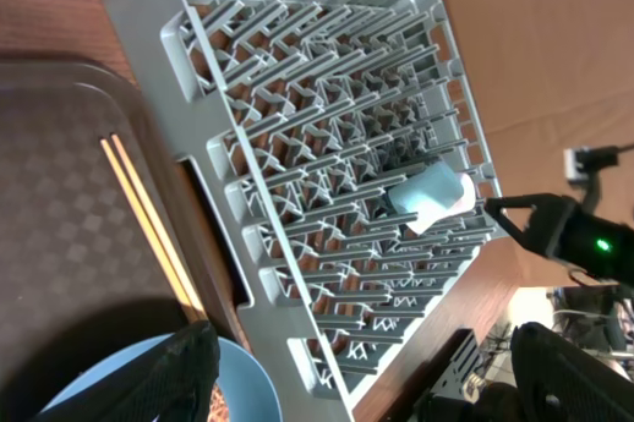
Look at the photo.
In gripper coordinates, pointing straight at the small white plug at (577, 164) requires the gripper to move down.
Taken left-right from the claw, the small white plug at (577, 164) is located 8.6 inches right.
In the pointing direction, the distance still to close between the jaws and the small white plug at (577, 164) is 12.6 inches.
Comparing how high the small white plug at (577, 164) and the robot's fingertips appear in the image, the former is higher.
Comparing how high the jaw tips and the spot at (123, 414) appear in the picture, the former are higher.
